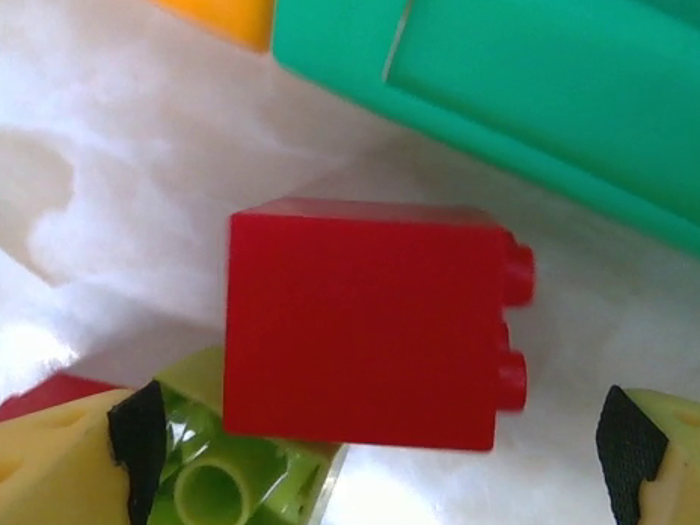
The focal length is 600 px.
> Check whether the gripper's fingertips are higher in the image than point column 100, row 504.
yes
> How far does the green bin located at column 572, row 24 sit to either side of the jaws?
20 millimeters right
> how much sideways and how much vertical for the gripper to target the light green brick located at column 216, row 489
27 millimeters left, 15 millimeters down
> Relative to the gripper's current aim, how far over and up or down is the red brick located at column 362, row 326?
2 millimeters left, 20 millimeters up
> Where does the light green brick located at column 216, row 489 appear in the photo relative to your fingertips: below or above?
below
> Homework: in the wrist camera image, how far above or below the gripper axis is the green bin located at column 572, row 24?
61 millimeters up
